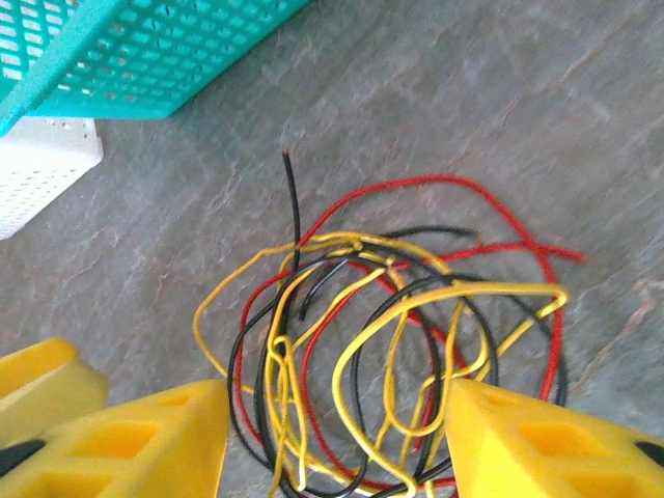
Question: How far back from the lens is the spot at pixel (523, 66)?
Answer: 17.6 centimeters

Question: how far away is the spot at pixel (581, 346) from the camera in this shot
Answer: 16.1 centimeters

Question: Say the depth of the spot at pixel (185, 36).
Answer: 21.5 centimeters

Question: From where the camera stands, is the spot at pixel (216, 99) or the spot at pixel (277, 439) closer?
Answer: The spot at pixel (277, 439)

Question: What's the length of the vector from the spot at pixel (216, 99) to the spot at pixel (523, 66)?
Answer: 19.3 centimeters

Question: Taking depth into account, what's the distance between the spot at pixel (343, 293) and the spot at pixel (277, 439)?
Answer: 9.5 centimeters

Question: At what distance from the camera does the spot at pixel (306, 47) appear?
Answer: 23.7 centimeters

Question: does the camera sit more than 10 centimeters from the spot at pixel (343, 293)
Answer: Yes

